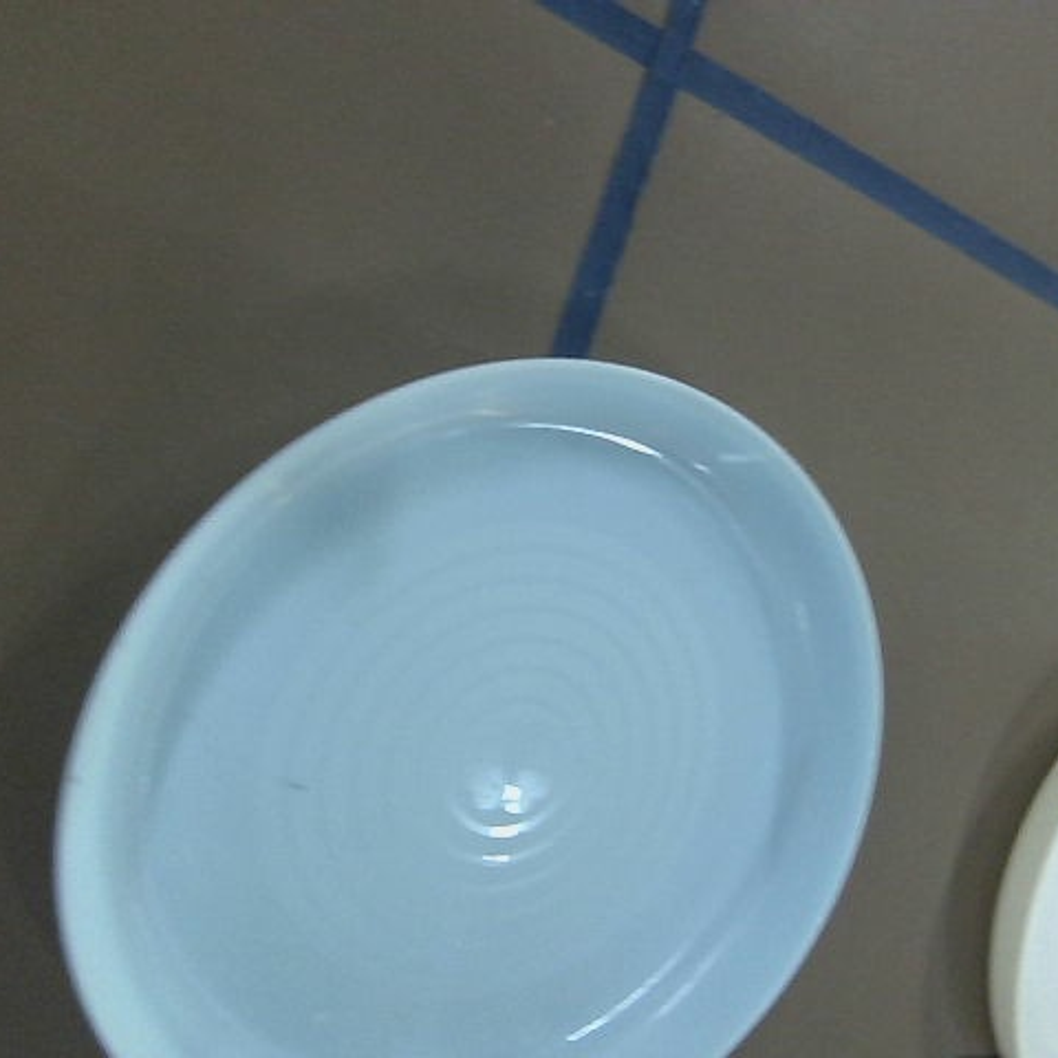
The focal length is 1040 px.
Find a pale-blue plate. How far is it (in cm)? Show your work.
Position in the image: (472, 754)
Opposite edges: (84, 708), (880, 708)
Size in pixels = 880 − 84 = 796 px
Actual size ≈ 18.6 cm
Distance from the camera = focal length × actual size / size in pixels = 1040 × 18.6 / 796 = 24.3 cm
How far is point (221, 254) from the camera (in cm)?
20.9
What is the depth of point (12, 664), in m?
0.200
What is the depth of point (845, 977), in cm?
30.2
